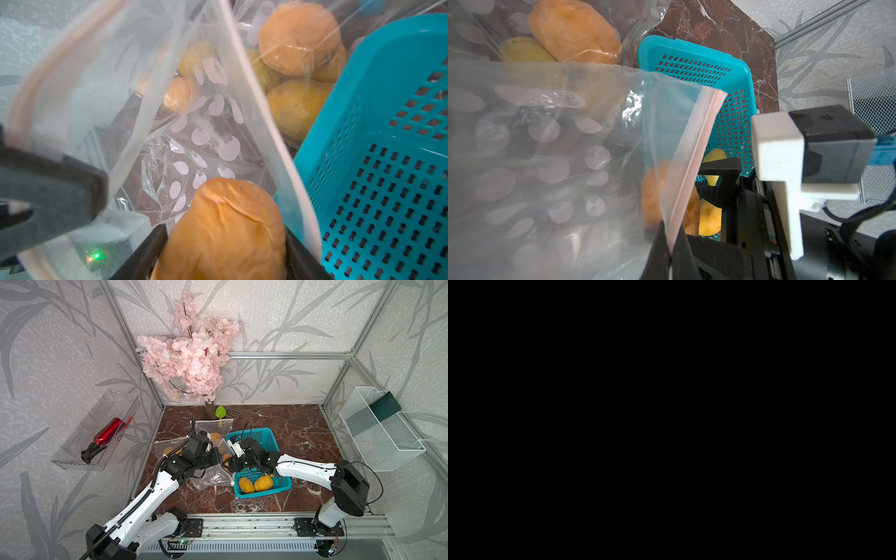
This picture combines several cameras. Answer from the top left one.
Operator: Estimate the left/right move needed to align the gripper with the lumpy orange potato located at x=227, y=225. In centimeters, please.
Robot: 0.3 to the right
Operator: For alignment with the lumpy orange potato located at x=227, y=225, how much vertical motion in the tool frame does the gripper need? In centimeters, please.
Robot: 2.5 up
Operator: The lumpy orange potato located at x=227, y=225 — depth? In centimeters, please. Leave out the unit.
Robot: 7.0
